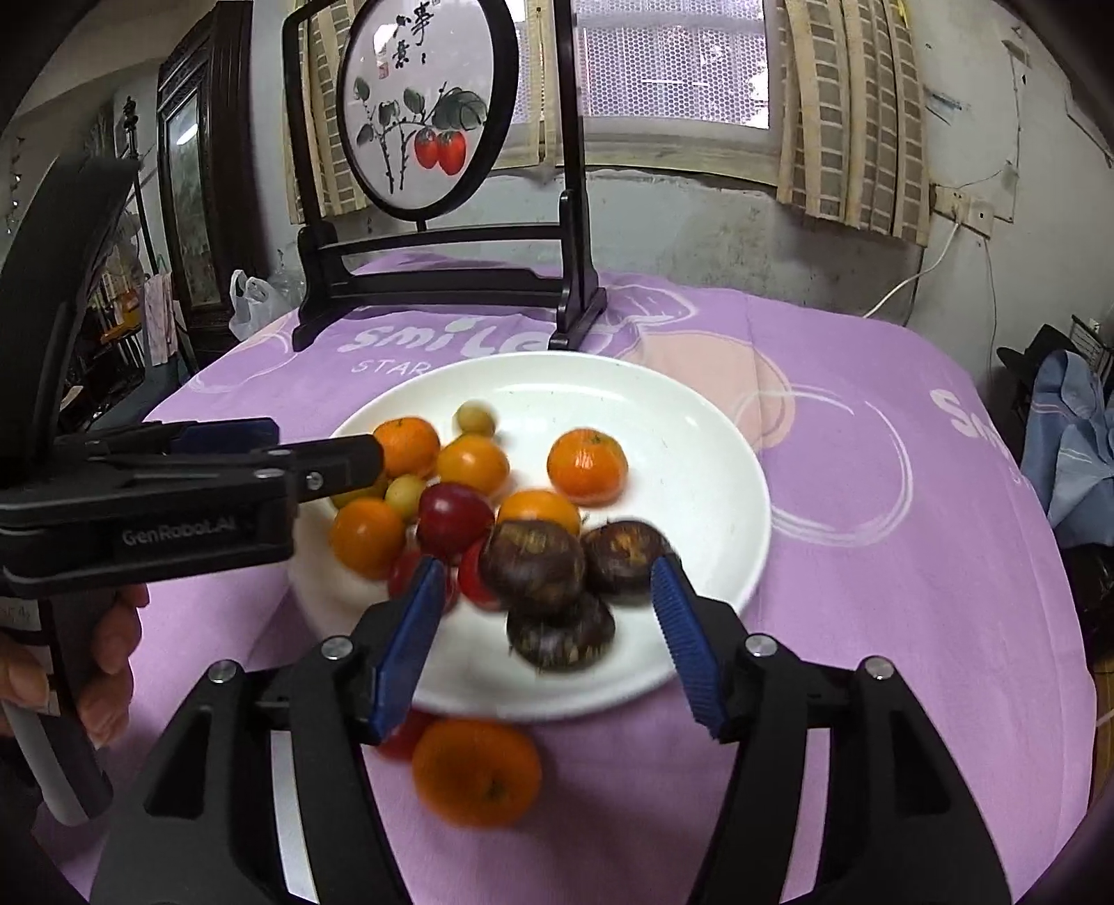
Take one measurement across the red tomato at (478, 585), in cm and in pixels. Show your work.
Physical size ≈ 2.8 cm
Opposite edges: (468, 549), (485, 610)
Size in the image = sqrt((485 - 468)^2 + (610 - 549)^2) = 63 px
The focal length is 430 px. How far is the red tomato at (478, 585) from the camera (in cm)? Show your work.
Distance = focal length * physical size / size in the image = 430 * 2.8 / 63 = 19.1 cm
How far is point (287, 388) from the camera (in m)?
0.36
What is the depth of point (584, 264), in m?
0.37
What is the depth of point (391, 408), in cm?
28.2
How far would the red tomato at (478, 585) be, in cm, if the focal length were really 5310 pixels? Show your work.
Distance = focal length * physical size / size in the image = 5310 * 2.8 / 63 = 236.0 cm
